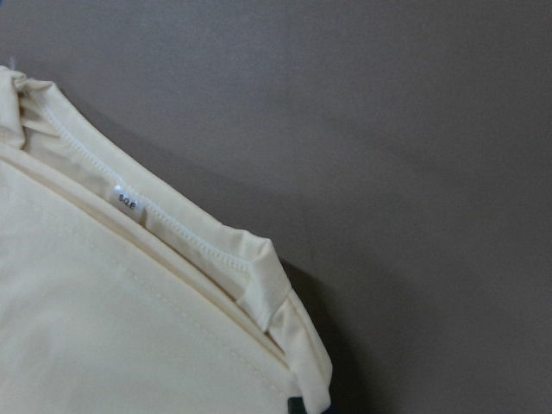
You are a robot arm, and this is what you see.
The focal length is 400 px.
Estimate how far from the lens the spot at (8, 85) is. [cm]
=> It's roughly 20.7 centimetres from the lens.
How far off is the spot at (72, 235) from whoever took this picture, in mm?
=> It's about 206 millimetres away.
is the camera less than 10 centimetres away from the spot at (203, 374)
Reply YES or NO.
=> NO
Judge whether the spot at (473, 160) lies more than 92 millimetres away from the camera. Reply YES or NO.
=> YES
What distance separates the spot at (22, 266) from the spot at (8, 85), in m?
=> About 0.095 metres, straight-line.
